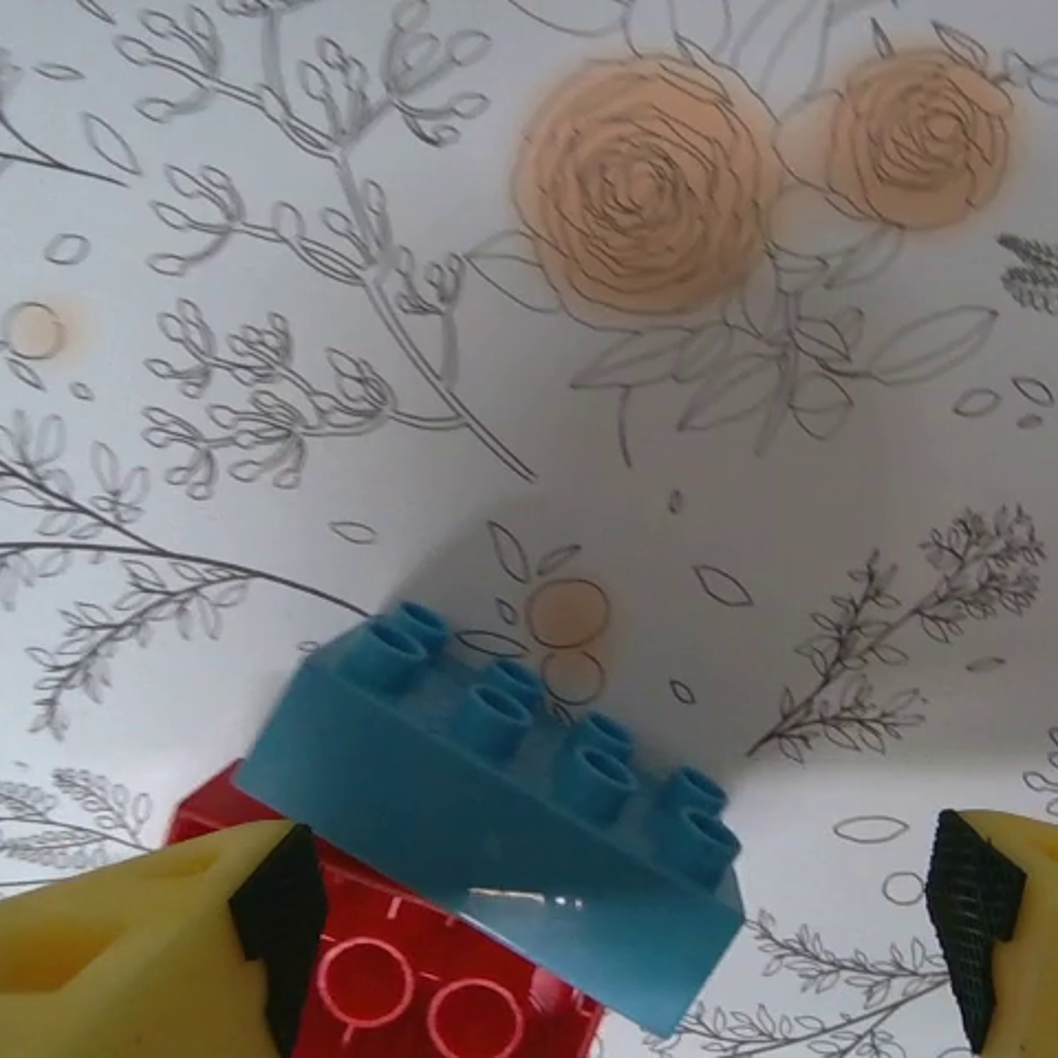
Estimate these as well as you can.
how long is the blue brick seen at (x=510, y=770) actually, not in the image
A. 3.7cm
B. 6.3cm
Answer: B
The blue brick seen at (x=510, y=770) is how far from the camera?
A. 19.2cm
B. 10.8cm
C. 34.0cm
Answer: B
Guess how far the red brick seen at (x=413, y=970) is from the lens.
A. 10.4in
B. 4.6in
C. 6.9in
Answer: B
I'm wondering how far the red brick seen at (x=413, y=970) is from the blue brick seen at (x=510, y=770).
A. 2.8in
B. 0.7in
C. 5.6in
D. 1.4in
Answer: D
